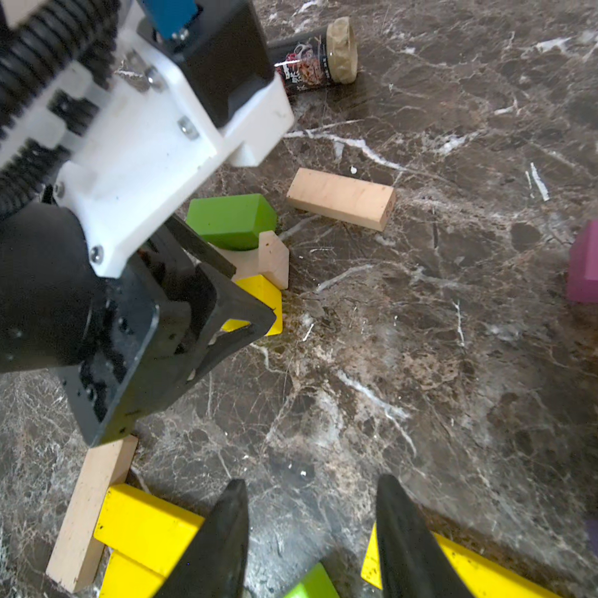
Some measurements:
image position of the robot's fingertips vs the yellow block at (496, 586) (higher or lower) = higher
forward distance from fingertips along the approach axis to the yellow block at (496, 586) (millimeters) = 18
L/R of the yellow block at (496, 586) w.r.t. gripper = right
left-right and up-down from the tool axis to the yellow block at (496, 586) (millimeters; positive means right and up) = (80, -82)
